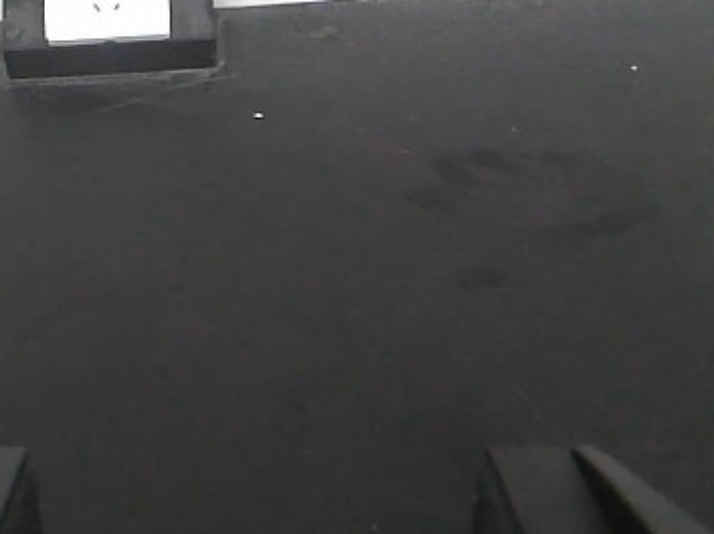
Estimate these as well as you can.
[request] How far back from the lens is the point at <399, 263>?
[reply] about 21.5 in
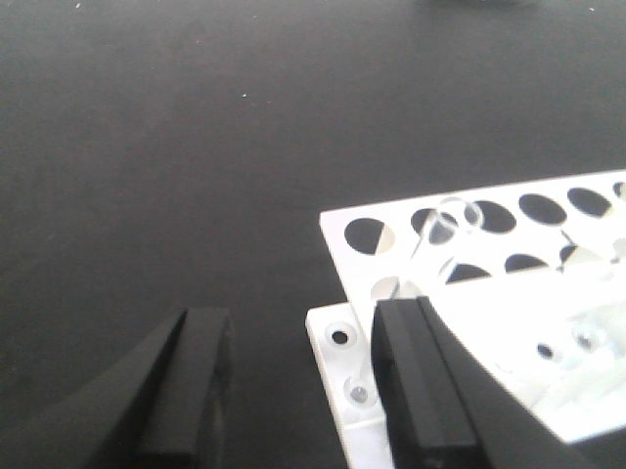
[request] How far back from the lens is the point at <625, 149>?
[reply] about 17.1 in
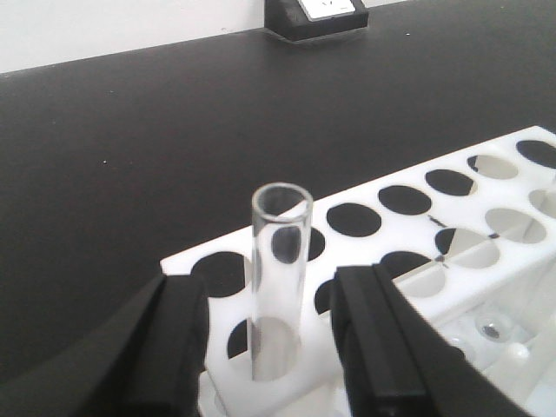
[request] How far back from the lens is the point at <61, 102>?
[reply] about 19.3 in
